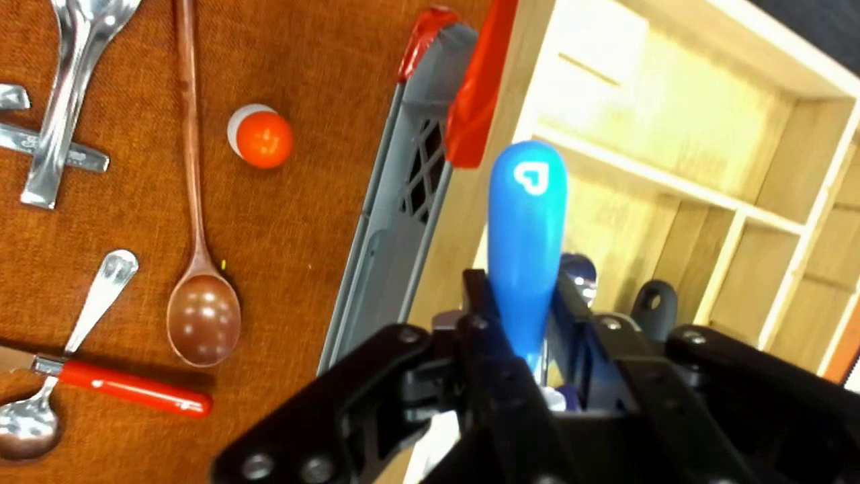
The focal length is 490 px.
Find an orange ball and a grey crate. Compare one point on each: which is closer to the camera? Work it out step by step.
Orange ball: pixel (265, 138), depth ≈ 26.7 cm
Grey crate: pixel (403, 215), depth ≈ 31.3 cm
Compare the depths: 26.7 < 31.3
Closer: orange ball
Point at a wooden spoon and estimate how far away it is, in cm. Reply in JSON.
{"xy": [203, 318], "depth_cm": 31.5}
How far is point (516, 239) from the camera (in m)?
0.144
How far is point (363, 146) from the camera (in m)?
0.346
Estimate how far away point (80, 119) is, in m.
0.274
